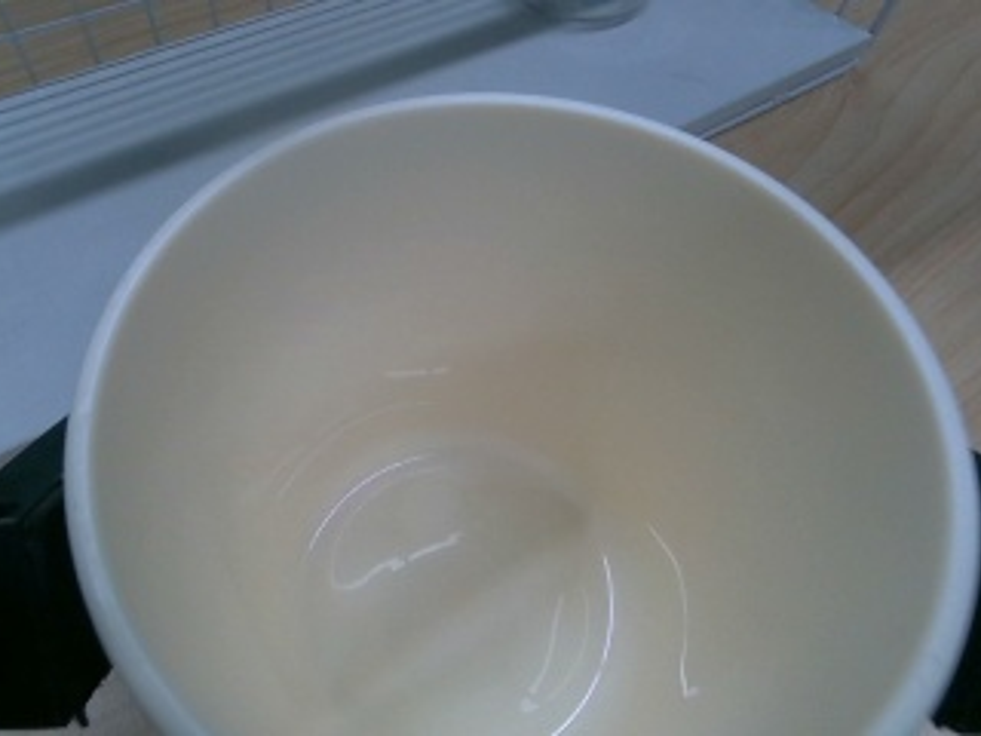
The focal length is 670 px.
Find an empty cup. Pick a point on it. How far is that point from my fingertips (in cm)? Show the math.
Where the fingertips would meet: at (461, 412), depth ≈ 11.4 cm
Empty cup: at (492, 461), depth ≈ 13.2 cm
Forward = object depth − fingertip depth = 13.2 − 11.4 = 1.8 cm
Right of the fingertips ≈ 0.8 cm
Down from the fingertips ≈ 1.1 cm
Total distance = √(forward² + right² + down²) = √(1.8² + 0.8² + 1.1²) = 2.3 cm
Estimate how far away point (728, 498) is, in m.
0.09
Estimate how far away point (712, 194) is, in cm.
8.5
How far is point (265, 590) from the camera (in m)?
0.10
